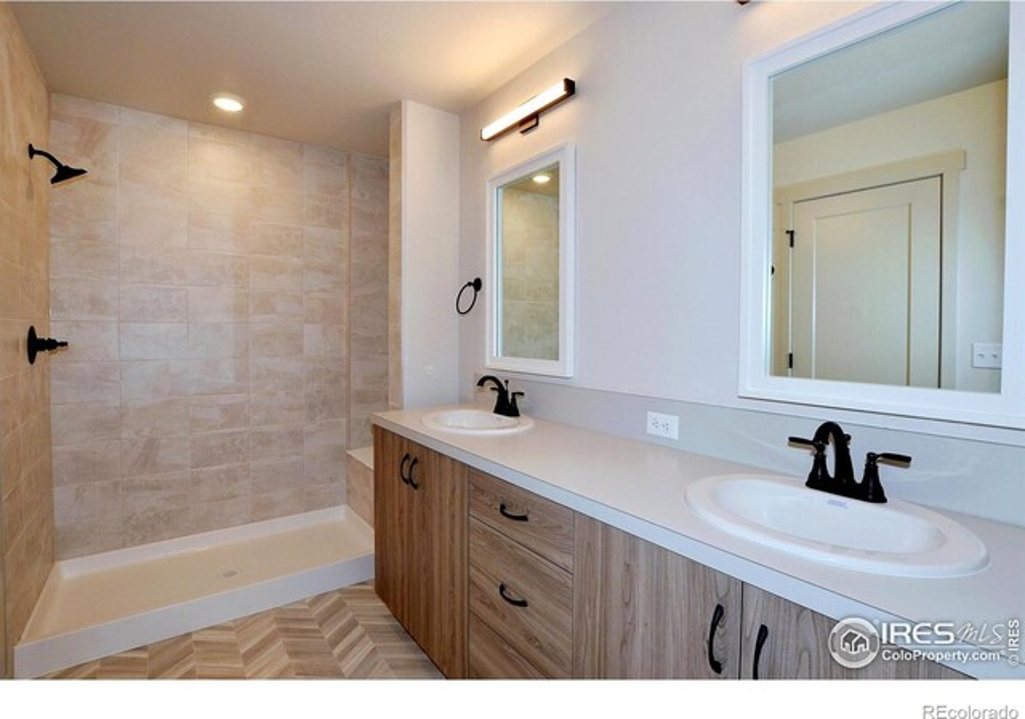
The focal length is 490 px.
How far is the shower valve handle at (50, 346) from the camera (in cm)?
205.7
